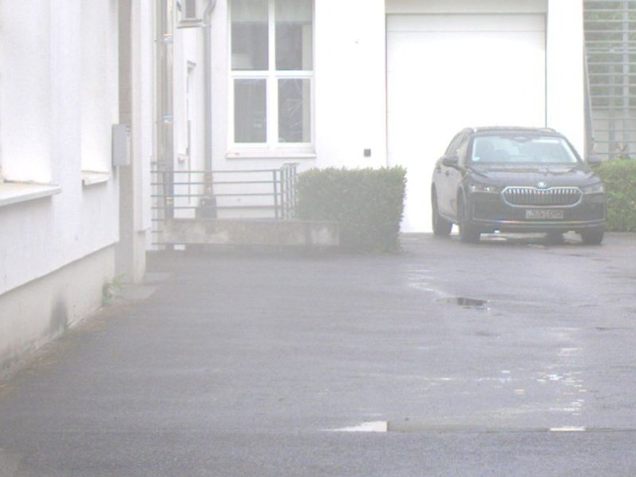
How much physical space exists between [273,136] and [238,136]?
668mm

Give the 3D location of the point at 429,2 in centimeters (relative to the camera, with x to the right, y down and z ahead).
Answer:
(170, -356, 4141)

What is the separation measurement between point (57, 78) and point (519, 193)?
56.5 feet

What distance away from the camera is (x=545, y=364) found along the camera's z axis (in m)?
16.7

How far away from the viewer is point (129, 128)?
21057 mm

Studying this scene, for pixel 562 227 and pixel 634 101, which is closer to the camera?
pixel 562 227

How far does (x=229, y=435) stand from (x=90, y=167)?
620cm

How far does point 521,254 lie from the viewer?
100 ft

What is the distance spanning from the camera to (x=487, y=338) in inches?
741

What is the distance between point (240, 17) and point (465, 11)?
3.44 metres

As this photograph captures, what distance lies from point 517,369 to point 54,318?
2.99 metres

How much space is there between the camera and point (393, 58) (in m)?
40.9

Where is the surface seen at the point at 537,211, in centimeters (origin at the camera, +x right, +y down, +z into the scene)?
(272, -33, 3386)

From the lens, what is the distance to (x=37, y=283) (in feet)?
51.7

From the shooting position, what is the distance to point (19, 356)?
15.3 meters

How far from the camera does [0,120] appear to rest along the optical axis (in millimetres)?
16546

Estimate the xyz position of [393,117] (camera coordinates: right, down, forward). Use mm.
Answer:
(1124, -1795, 40907)

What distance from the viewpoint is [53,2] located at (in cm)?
1735

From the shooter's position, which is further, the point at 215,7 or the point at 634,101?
the point at 634,101

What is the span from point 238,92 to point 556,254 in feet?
36.2
